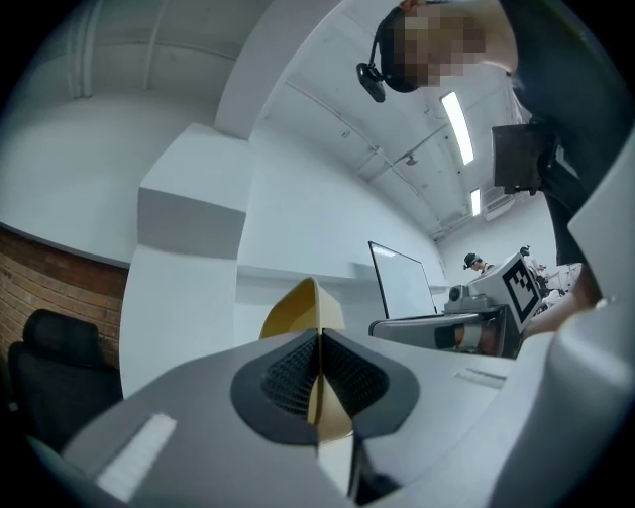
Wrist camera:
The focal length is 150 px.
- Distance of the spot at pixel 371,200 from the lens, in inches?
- Around 79.0 in.
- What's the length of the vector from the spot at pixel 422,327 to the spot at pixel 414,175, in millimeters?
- 2903 mm
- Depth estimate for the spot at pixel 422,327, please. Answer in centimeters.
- 10.8 cm from the camera.
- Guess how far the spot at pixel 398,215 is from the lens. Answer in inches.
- The depth is 103.1 in.
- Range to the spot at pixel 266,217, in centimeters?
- Around 82.3 cm.
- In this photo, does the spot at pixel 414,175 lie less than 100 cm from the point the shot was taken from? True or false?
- false
